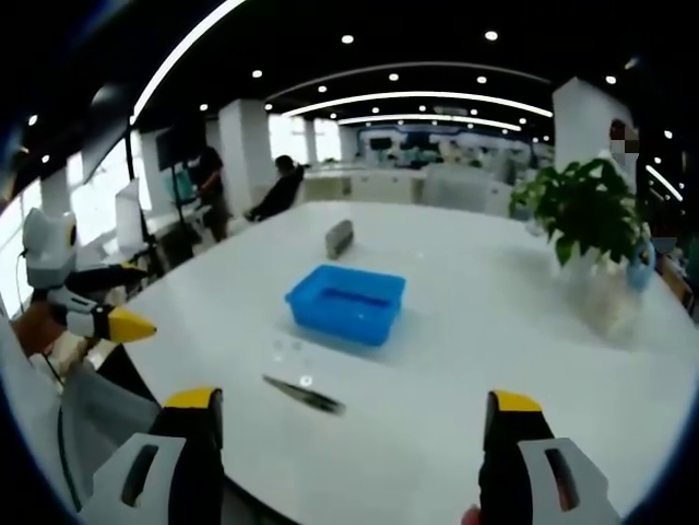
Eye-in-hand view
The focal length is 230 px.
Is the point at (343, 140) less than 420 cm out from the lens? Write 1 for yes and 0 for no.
0

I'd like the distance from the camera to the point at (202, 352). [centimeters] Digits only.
32.2

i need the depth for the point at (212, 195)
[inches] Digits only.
75.9

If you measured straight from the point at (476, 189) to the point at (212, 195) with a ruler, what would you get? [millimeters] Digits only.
2366

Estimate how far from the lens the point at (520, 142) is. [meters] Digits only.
3.674

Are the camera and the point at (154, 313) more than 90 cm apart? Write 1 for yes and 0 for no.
0

